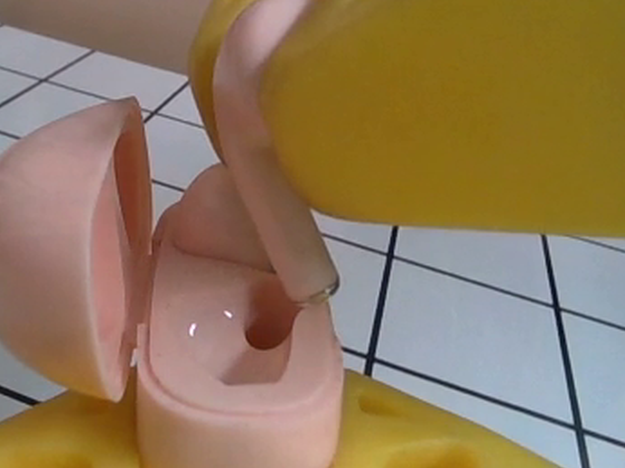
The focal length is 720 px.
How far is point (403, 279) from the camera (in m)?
0.422
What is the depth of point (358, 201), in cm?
6.2
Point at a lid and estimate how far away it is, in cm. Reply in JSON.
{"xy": [58, 221], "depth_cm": 6.4}
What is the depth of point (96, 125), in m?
0.081
